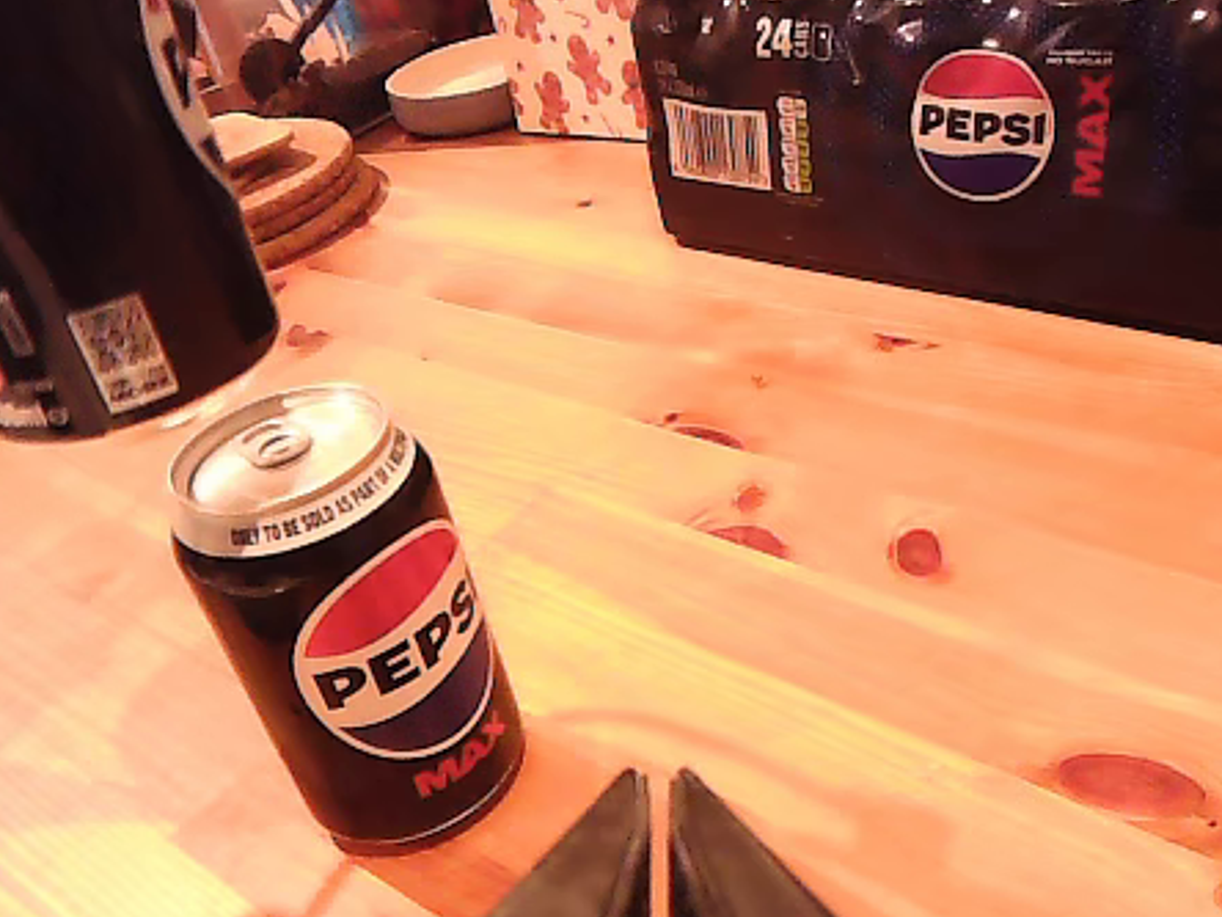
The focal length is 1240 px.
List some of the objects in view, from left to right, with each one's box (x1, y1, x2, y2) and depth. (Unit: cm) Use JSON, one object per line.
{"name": "round wooden coaster", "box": [212, 110, 294, 176], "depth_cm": 76.0}
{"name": "round wooden coaster", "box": [239, 118, 352, 229], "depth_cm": 75.0}
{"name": "round wooden coaster", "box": [256, 165, 380, 270], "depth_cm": 71.2}
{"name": "small white bowl", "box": [385, 36, 515, 138], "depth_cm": 85.2}

